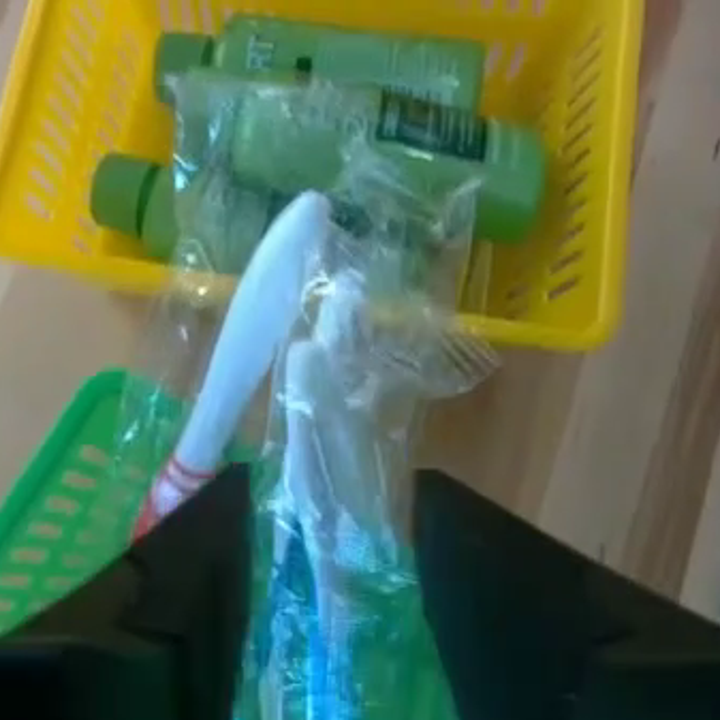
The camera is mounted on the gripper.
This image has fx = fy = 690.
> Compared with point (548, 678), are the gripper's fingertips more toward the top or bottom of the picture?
Top
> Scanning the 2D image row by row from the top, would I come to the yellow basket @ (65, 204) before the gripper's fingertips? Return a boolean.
True
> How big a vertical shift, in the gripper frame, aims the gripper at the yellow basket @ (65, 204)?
39 millimeters up
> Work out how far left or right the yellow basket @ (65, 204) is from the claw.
68 millimeters to the left
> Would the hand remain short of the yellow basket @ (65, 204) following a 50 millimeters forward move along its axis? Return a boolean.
True
